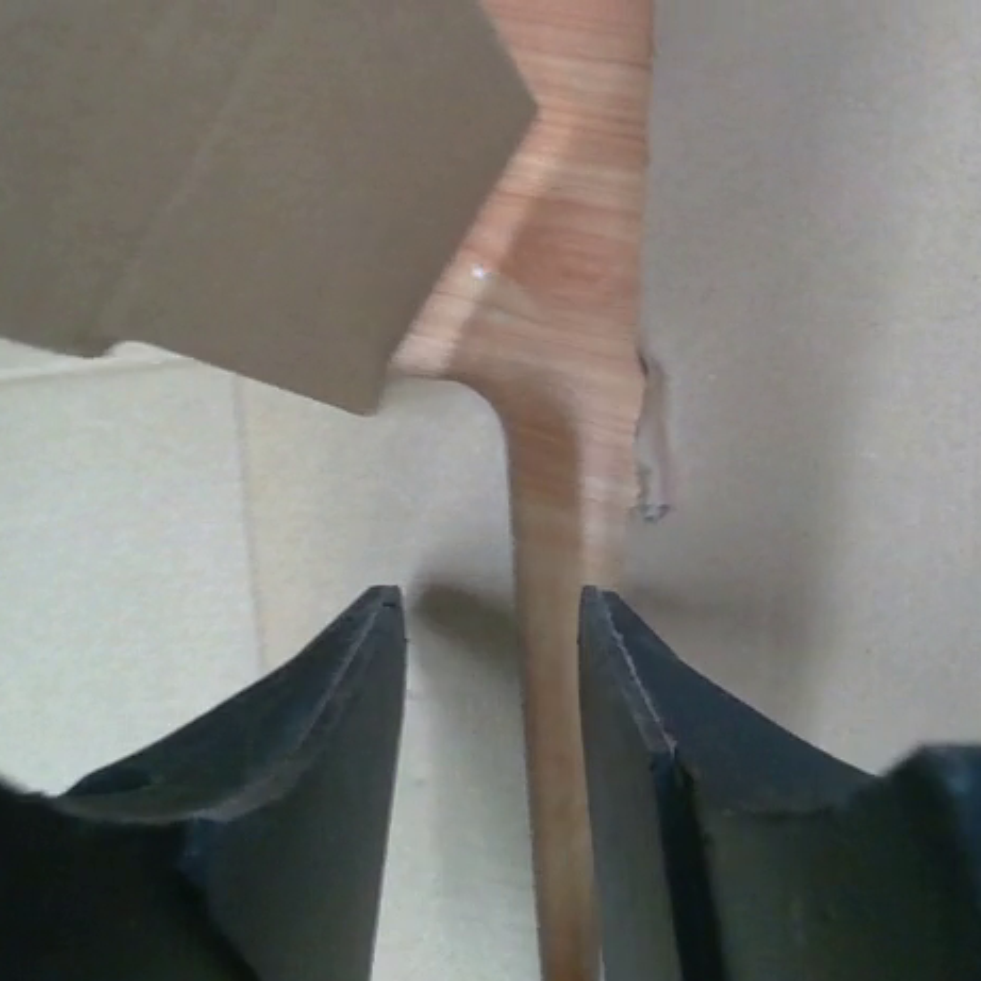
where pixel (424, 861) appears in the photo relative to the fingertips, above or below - below
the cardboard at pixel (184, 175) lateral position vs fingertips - left 2.5 centimeters
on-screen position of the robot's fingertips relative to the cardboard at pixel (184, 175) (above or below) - below
